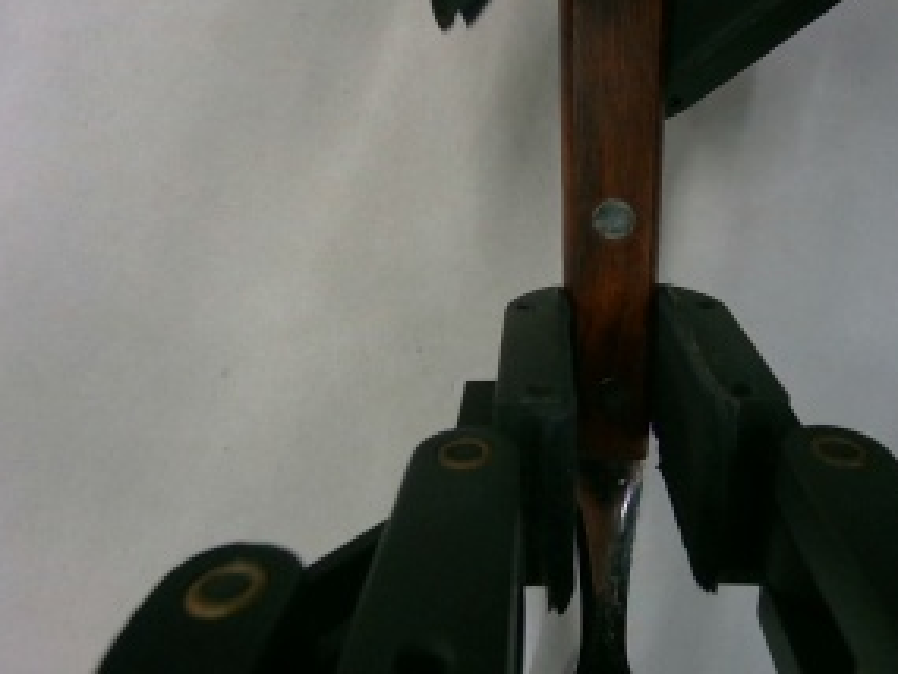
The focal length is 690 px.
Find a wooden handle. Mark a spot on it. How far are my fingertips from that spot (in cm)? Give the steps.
Where the fingertips would meet: pixel (611, 342), depth ~ 11.4 cm
Wooden handle: pixel (622, 218), depth ~ 8.5 cm
Forward = object depth - fingertip depth = 8.5 - 11.4 = -2.9 cm
Right of the fingertips ~ -0.1 cm
Down from the fingertips ~ -1.7 cm
Distance = sqrt(forward**2 + right**2 + down**2) = sqrt((-2.9)**2 + (-0.1)**2 + (-1.7)**2) = 3.4 cm
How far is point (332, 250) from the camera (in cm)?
12.8
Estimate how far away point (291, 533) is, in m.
0.124
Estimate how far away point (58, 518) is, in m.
0.121
